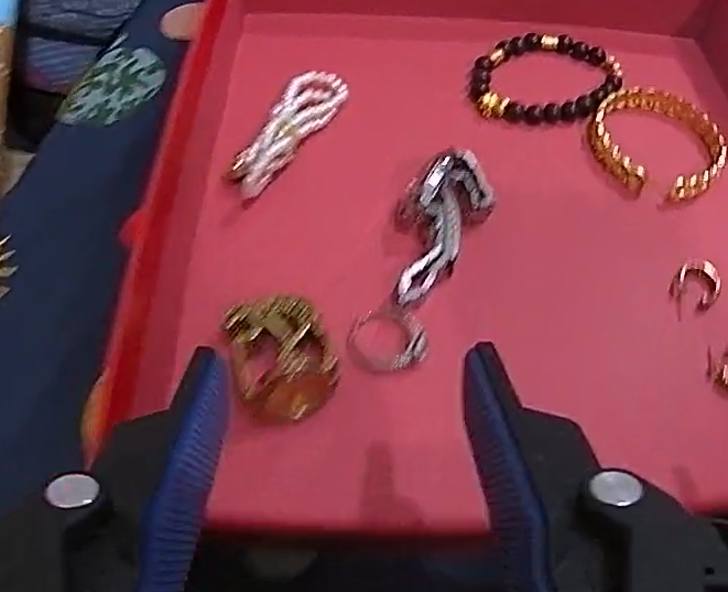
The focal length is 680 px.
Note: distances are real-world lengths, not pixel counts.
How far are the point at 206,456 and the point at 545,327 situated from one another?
0.14 m

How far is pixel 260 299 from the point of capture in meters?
0.21

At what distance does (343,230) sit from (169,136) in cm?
6.9

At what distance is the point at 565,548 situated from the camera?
0.08 meters

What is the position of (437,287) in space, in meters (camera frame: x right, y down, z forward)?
(0.024, -0.003, 0.220)

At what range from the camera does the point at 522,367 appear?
206mm

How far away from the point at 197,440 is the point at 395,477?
0.315 feet

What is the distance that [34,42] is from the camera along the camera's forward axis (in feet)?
1.38

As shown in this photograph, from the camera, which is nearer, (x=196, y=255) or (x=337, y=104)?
(x=196, y=255)

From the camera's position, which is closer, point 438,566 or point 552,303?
point 438,566

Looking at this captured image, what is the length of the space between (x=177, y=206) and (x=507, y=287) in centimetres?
10.9

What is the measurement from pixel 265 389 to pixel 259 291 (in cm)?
4.2

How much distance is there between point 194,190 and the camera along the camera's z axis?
8.65 inches

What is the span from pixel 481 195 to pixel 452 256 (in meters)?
0.03

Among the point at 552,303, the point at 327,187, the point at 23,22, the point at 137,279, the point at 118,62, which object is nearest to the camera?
the point at 137,279

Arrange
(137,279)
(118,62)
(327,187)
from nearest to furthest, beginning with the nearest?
(137,279) → (327,187) → (118,62)

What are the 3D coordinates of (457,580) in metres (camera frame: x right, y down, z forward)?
(0.025, 0.077, 0.171)

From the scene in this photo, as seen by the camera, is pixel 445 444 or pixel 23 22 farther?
pixel 23 22

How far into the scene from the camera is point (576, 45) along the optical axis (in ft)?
0.92

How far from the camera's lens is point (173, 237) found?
197mm

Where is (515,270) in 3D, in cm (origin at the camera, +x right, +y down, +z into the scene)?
(5.1, -0.8, 22.4)

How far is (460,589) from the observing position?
6.67 inches

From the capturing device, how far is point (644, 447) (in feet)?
0.63
